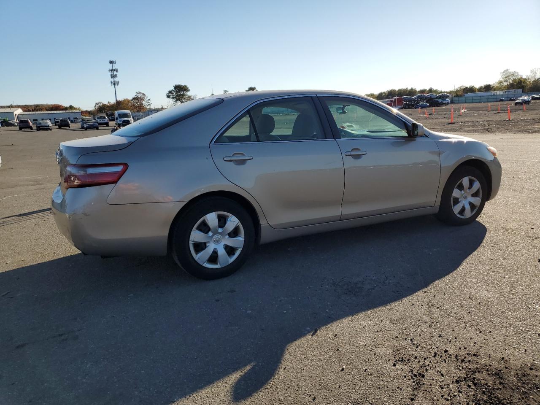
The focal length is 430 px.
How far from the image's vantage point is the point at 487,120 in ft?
88.8

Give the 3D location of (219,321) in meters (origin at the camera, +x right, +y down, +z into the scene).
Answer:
(-0.37, 0.88, 3.22)

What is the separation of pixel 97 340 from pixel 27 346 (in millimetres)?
454

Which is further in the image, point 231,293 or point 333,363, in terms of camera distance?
point 231,293

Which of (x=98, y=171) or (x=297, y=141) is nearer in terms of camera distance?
(x=98, y=171)

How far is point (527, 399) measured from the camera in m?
2.29

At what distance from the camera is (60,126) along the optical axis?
223 feet

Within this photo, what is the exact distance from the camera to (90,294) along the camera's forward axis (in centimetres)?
373

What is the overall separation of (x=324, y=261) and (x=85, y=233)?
2219 millimetres

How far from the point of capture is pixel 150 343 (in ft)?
9.67

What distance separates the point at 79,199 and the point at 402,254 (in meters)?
3.08

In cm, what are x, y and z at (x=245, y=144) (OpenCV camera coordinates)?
(-22, -54, 400)

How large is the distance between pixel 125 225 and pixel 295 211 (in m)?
1.57

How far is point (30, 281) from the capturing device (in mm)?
4027

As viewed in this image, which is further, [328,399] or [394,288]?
[394,288]

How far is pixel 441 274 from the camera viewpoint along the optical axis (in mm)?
3924

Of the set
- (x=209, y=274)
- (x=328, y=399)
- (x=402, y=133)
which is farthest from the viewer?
(x=402, y=133)

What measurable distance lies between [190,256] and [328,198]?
1467 millimetres

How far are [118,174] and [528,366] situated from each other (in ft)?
10.3

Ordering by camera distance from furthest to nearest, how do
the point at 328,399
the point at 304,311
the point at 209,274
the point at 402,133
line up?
1. the point at 402,133
2. the point at 209,274
3. the point at 304,311
4. the point at 328,399

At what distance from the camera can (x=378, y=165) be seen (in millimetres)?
4512

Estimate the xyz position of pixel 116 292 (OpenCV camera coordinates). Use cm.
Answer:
(-133, 78, 376)

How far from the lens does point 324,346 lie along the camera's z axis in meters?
2.85
